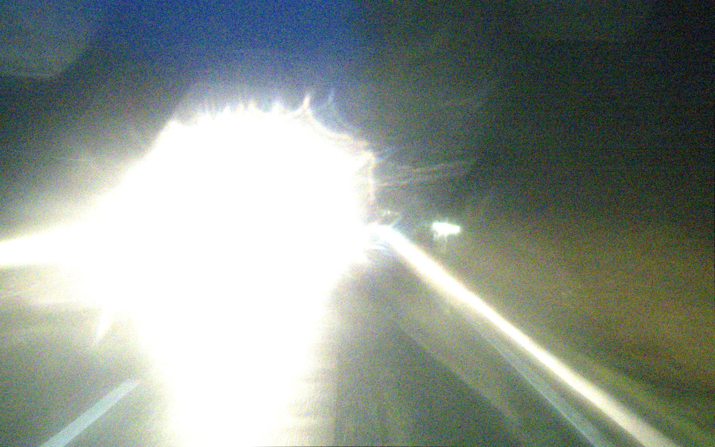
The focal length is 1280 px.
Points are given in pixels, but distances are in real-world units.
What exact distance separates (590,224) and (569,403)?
60.9 feet

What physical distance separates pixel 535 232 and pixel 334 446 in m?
25.2

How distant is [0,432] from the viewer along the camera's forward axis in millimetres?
8732

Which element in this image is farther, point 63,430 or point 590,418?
point 590,418

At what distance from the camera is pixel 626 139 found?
101 feet

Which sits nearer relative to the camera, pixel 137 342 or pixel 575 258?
pixel 137 342

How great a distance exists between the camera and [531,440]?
876 centimetres

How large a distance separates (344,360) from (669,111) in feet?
46.9

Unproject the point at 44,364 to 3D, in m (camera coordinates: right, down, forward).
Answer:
(-3.06, 1.42, 12.56)

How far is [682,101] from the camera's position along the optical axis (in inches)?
969

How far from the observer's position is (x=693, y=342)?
12971mm

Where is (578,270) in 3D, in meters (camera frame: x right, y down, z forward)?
(3.99, 0.92, 22.84)

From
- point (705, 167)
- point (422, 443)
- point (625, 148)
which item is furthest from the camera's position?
point (625, 148)

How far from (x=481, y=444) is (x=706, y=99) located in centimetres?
1377

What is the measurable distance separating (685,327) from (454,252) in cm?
2051

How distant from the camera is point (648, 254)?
1894 centimetres

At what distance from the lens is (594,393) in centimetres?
1054

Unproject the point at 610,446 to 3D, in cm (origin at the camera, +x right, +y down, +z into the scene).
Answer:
(170, 151, 850)

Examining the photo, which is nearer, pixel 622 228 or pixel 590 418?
pixel 590 418

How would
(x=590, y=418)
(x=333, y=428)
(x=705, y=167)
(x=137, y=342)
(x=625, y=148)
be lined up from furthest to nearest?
(x=625, y=148), (x=705, y=167), (x=137, y=342), (x=590, y=418), (x=333, y=428)

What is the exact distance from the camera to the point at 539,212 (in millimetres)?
38788

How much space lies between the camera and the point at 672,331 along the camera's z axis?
1399 cm

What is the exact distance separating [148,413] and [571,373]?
4024 mm
